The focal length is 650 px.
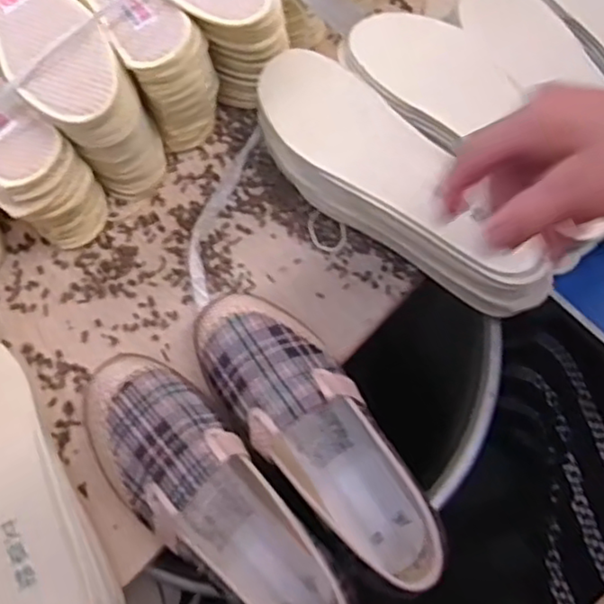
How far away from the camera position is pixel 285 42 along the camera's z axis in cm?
53.6

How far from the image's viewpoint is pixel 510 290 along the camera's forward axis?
0.49 meters

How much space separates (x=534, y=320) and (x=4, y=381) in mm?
523

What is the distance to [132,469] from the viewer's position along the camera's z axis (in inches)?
17.76

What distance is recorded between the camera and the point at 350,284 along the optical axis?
55.0cm

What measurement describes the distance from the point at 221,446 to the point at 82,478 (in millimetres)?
131

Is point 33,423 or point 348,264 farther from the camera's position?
point 348,264

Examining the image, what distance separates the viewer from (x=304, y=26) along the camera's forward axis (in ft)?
1.77

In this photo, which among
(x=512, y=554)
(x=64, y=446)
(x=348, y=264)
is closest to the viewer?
(x=64, y=446)

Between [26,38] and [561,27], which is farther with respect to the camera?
[561,27]

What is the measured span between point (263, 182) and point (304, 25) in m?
0.14

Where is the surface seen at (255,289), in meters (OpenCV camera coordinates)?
(-0.040, -0.012, 0.546)

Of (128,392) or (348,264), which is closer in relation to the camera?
(128,392)

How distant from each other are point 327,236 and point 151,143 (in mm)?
170

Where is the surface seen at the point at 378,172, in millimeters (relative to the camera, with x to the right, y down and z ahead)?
(58, -100, 489)

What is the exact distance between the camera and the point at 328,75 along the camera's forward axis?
0.52 meters

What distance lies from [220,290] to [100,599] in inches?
9.12

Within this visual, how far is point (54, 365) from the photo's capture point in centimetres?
52.3

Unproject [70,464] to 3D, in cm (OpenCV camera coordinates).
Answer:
(-17.4, 11.9, 50.0)

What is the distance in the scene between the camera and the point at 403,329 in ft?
2.84

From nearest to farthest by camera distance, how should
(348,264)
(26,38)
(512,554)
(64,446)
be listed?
(26,38) → (64,446) → (348,264) → (512,554)

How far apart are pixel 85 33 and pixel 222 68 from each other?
12.2 cm

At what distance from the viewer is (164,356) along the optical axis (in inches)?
20.79
